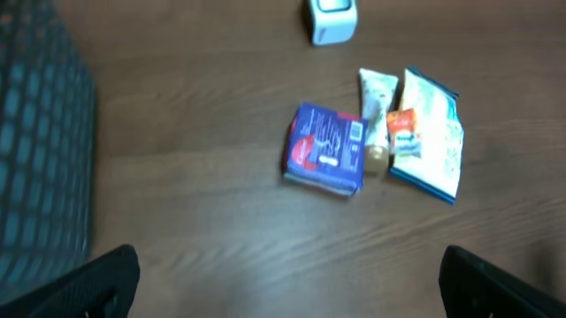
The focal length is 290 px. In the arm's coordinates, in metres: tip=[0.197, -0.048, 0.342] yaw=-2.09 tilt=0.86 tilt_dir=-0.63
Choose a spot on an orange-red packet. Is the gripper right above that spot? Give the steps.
Orange-red packet: at (405, 145)
Spot straight below the gripper: (249, 276)
Offset right in the image ≈ 0.232 m
Offset up in the image ≈ 0.194 m
Image right, in the arm's axes = (cos(yaw), sin(yaw)) = (cos(-2.09), sin(-2.09)) = (-0.496, -0.868)
Image up, in the arm's axes = (-sin(yaw), cos(yaw)) = (0.868, -0.496)
Move = offset right · image right + offset up · image up = 0.232 · (-0.496, -0.868) + 0.194 · (0.868, -0.496) = (0.053, -0.298) m
Target = tip + move = (0.197, -0.048) + (0.053, -0.298) = (0.250, -0.346) m
Length of the move = √(0.053² + (-0.298)²) = 0.303 m
Lined up (within 0.02 m)? 0.303 ≥ 0.02, so no
